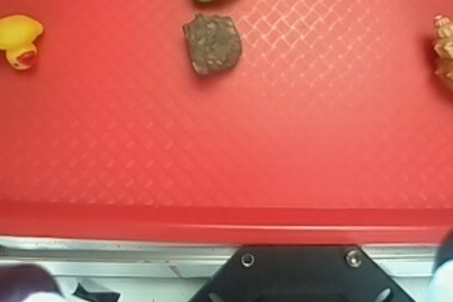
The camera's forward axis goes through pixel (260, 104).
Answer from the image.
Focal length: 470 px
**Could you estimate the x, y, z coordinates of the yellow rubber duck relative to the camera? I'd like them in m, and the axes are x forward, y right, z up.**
(0.269, -0.141, 0.039)

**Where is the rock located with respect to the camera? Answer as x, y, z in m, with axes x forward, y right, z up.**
(0.261, -0.026, 0.035)

